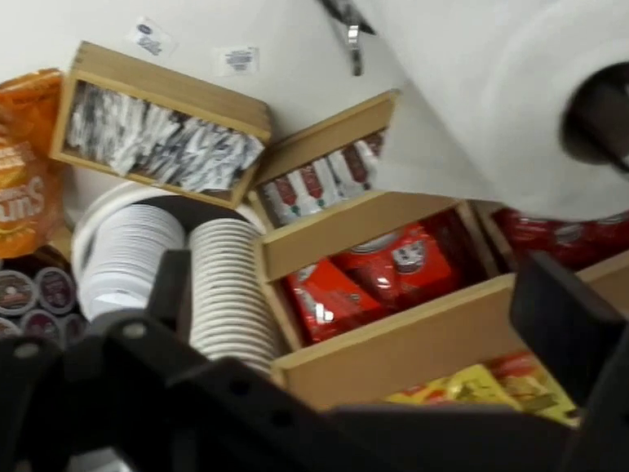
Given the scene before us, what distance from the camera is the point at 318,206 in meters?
0.599

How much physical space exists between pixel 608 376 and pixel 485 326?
29.9 cm

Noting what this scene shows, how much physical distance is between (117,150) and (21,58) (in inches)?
4.86

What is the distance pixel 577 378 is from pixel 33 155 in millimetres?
489

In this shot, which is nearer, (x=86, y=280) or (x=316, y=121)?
(x=86, y=280)

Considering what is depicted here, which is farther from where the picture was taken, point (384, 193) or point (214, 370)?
point (384, 193)

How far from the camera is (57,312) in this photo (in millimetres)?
582

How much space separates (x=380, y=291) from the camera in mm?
466

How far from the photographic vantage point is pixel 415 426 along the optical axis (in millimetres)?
96

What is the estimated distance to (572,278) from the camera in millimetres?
149

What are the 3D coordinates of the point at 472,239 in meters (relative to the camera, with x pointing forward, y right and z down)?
(0.455, 0.113, 0.002)

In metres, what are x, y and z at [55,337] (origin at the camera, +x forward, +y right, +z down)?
(0.563, -0.254, 0.100)

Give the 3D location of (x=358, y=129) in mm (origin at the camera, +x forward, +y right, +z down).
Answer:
(561, 40, -99)

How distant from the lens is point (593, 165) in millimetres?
250

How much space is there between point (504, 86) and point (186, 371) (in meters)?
0.185

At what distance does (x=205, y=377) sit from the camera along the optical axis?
0.093m

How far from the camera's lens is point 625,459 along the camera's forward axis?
8.1 centimetres

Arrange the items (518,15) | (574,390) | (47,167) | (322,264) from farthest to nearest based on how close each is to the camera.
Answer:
(47,167) > (322,264) > (518,15) > (574,390)

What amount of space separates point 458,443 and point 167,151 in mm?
445

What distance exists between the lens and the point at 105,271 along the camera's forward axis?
20.47 inches

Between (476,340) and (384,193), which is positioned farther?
(384,193)

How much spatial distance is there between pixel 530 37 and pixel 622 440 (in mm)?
175

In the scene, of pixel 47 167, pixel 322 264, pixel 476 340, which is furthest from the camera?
pixel 47 167
